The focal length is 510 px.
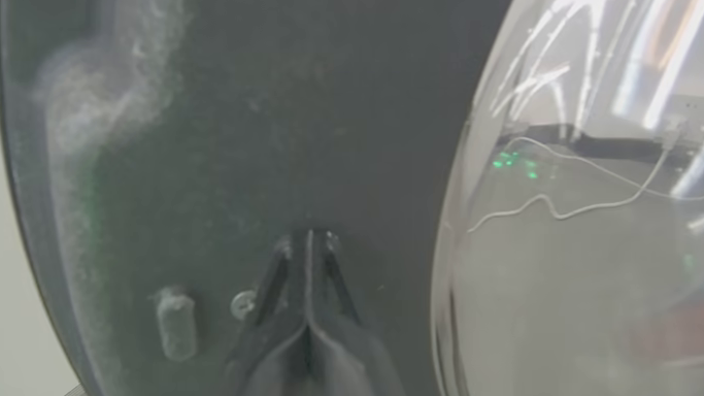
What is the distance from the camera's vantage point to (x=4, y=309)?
0.654 m

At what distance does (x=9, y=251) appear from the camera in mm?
632

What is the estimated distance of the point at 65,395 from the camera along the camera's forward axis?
0.767 metres

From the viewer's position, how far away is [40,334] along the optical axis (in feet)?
2.301
